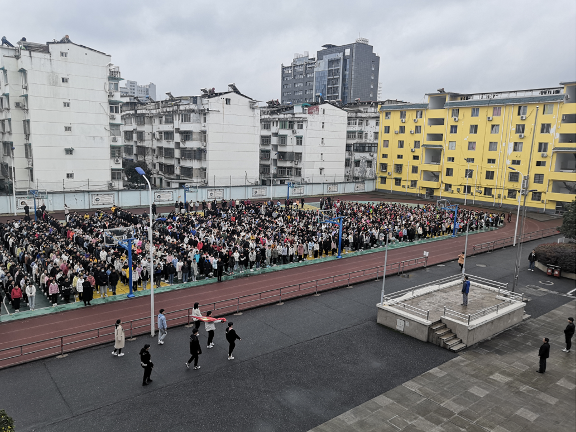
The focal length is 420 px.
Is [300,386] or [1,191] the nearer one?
[300,386]

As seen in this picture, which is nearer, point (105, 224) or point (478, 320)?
point (478, 320)

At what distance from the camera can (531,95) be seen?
165 feet

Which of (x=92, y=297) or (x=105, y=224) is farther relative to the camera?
(x=105, y=224)

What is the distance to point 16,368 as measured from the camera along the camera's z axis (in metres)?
13.2

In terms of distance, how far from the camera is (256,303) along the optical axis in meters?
19.1

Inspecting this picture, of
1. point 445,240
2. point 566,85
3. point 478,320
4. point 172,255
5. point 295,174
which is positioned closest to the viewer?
point 478,320

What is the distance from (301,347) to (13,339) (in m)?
10.4

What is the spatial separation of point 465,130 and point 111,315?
52.0 metres

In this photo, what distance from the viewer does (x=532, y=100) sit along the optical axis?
4940 cm

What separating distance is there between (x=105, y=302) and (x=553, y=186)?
50692 millimetres

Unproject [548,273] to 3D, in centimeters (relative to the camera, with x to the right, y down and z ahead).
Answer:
(1607, 352, 2589)

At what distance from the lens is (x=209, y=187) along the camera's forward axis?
155 feet

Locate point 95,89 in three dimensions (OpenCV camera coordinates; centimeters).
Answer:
(-2090, -1380, 4572)

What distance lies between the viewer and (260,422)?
11008 mm

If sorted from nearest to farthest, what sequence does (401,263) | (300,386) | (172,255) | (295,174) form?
(300,386) → (172,255) → (401,263) → (295,174)

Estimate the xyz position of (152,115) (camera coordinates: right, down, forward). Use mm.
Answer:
(-19878, -14660, 61533)

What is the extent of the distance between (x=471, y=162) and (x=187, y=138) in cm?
3783

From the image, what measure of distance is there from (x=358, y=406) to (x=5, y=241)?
76.0 ft

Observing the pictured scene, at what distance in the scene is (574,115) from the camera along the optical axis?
154ft

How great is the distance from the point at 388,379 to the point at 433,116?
2093 inches

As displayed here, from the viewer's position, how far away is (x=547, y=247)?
88.0 ft

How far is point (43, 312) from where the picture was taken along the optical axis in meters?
17.4
